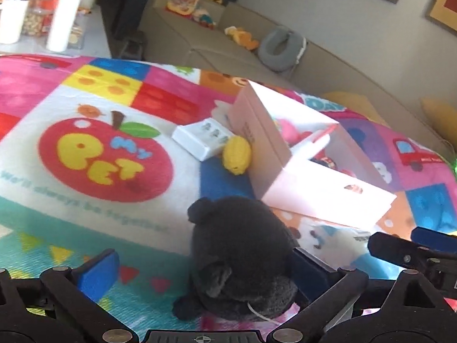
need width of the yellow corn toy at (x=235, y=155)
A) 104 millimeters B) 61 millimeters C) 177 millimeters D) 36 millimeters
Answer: D
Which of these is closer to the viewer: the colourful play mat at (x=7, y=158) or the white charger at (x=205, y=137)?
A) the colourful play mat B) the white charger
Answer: A
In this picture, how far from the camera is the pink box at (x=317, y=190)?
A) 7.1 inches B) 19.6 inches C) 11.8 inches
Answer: C
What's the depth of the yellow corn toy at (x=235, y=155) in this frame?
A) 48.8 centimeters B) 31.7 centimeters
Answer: B
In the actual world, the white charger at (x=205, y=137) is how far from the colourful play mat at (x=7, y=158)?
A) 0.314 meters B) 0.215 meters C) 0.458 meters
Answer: B
